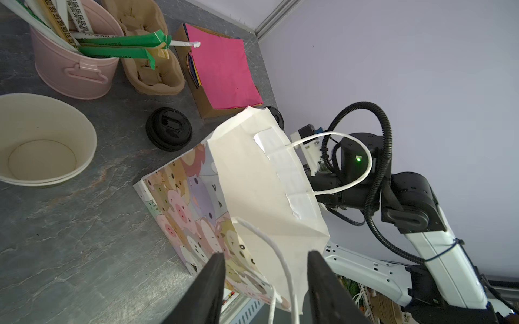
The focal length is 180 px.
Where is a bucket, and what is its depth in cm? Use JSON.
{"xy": [47, 134], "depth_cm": 24.8}
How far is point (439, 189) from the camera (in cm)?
52.7
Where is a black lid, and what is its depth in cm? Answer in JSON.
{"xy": [168, 126], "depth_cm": 38.1}
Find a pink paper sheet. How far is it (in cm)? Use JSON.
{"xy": [219, 57], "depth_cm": 50.9}
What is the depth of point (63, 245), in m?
0.262
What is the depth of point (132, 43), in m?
0.241
